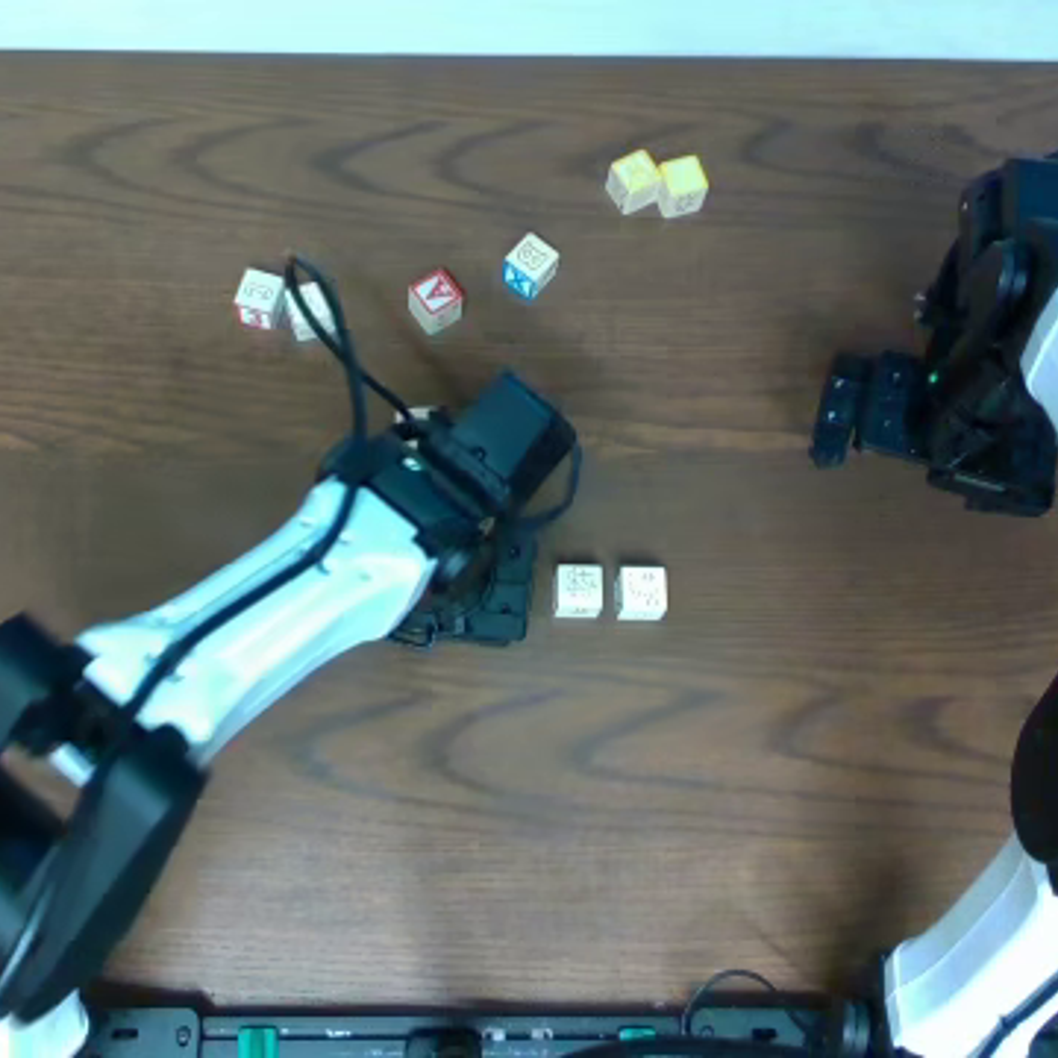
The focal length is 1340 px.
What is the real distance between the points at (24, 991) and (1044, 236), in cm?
54.0
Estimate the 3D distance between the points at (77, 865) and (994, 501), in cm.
58.8
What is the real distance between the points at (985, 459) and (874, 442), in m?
0.065
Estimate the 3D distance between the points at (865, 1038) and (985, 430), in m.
0.331
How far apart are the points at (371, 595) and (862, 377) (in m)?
0.406
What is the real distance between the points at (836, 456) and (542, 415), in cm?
23.3
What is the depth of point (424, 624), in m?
0.786
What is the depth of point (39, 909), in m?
0.451
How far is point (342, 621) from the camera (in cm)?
55.5
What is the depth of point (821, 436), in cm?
81.0
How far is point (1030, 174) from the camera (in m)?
0.695
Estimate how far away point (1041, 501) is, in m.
0.790
